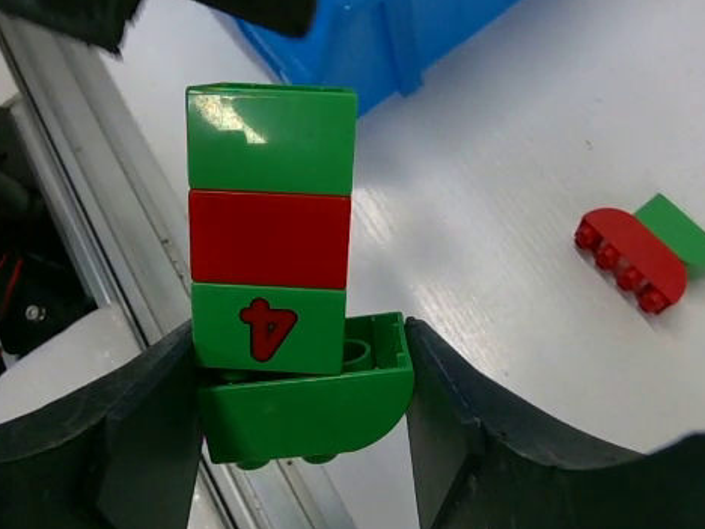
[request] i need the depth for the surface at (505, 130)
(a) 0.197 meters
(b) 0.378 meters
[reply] (b) 0.378 meters
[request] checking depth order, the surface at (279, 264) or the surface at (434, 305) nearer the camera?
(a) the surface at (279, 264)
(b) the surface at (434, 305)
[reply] (a) the surface at (279, 264)
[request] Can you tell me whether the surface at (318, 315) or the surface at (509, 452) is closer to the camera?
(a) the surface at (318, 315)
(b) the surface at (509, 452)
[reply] (b) the surface at (509, 452)
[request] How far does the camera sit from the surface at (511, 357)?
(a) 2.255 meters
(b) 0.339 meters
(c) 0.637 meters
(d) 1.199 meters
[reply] (b) 0.339 meters
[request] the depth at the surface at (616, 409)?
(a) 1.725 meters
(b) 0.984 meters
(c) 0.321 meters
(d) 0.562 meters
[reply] (c) 0.321 meters
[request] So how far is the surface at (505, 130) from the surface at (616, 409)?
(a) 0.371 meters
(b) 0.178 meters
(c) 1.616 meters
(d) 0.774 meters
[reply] (b) 0.178 meters
